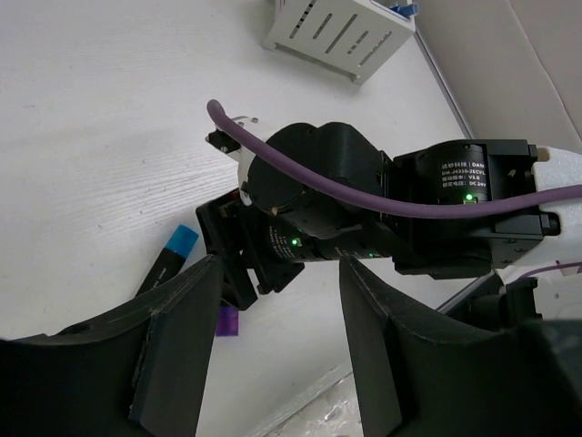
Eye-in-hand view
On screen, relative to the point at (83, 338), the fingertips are higher.
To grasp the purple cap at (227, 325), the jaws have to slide left.
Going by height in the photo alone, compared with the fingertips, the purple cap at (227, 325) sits lower.
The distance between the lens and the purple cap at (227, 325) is 0.383m.
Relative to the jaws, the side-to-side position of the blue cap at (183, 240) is 0.114m left.
